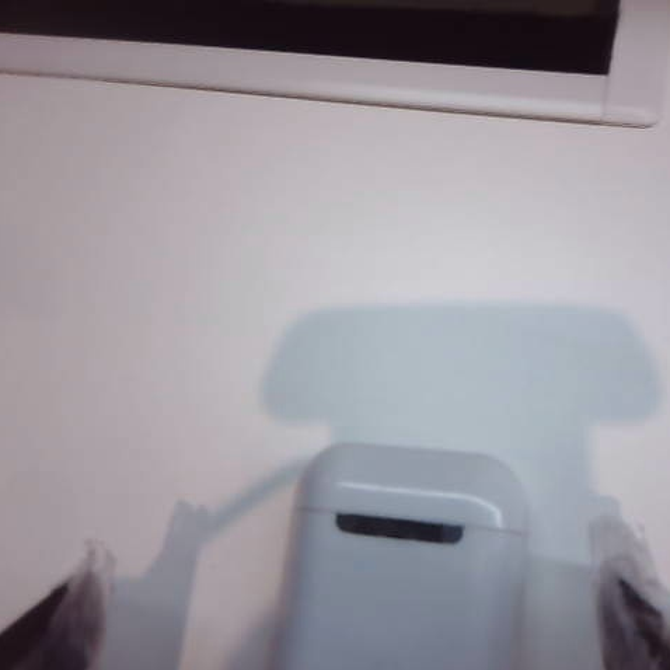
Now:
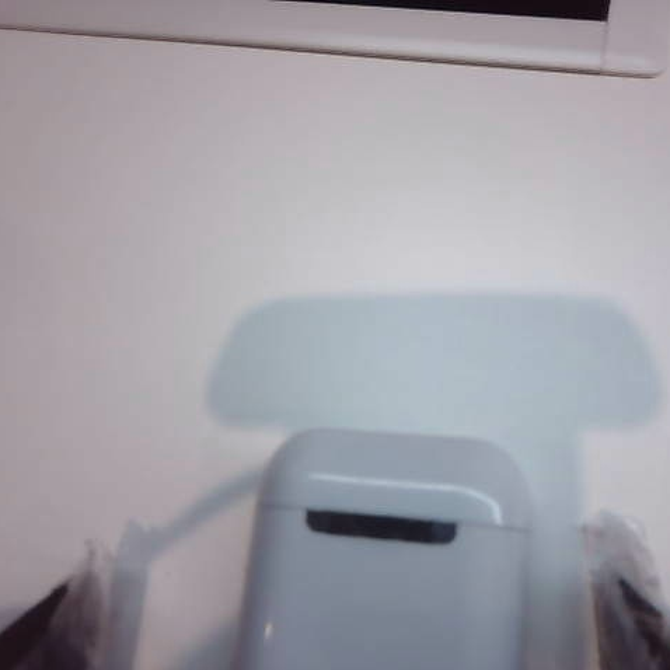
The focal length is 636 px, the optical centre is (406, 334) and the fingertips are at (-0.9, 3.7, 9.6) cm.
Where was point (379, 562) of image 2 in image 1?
[397, 559]
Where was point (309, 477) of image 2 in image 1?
[338, 485]
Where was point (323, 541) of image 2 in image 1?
[350, 541]
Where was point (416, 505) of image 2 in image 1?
[429, 510]
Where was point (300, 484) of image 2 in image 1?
[331, 491]
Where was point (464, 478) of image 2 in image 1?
[470, 487]
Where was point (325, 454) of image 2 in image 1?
[353, 465]
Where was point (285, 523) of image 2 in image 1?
[318, 524]
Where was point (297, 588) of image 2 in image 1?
[328, 580]
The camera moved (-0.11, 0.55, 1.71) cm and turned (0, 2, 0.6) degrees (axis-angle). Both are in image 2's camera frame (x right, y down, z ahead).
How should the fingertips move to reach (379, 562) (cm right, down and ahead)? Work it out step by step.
Same point in image 1: (397, 559)
Lens distortion: small
Without the rotation = (397, 559) rotated by (0, -2, -0.6) degrees = (377, 559)
Shift in y = 559 − 562 = -3 px, too small to triangulate
Depth ≈ 9.1 cm
Right of the camera = (x − centre x) × depth ÷ focal length = (379 − 406) × 9.1 ÷ 636 = -0.4 cm
Down from the camera = (y − centre y) × depth ÷ focal length = (562 − 334) × 9.1 ÷ 636 = 3.3 cm
Offset = (right, down, depth) − fingertips = (-0.4, 3.3, 9.1) − (-0.9, 3.7, 9.6) = (0.5, -0.4, -0.5) cm
Between the fingers? yes
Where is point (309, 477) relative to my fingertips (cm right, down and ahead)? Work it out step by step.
Same point in image 1: (338, 485)
Lens distortion: small
Without the rotation = (338, 485) rotated by (0, -2, -0.6) degrees = (317, 486)
Shift in y = 486 − 477 = 9 px, too small to triangulate
Depth ≈ 9.7 cm
Right of the camera = (x − centre x) × depth ÷ focal length = (309 − 406) × 9.7 ÷ 636 = -1.5 cm
Down from the camera = (y − centre y) × depth ÷ focal length = (477 − 334) × 9.7 ÷ 636 = 2.2 cm
Offset = (right, down, depth) − fingertips = (-1.5, 2.2, 9.7) − (-0.9, 3.7, 9.6) = (-0.6, -1.5, 0.1) cm
Between the fingers? maybe
